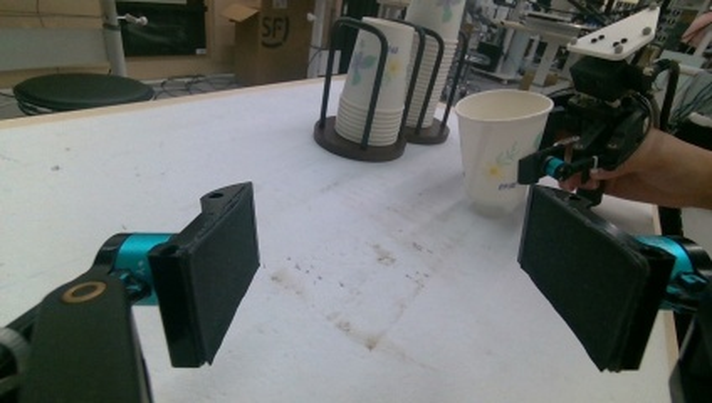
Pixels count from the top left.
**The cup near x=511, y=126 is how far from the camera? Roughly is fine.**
approx. 28 cm

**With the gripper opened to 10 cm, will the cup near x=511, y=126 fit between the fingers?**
yes

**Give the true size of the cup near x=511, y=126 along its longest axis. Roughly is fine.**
approx. 11 cm

